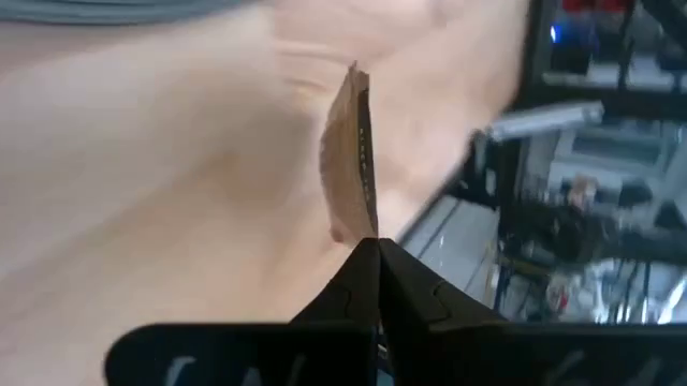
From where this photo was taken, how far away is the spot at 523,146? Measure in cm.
54.5 centimetres
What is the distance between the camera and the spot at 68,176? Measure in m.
0.098 metres
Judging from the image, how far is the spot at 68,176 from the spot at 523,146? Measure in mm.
577 millimetres
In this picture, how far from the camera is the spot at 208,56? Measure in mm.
123 millimetres
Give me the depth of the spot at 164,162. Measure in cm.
12.0 centimetres
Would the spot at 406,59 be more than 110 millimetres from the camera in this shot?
yes
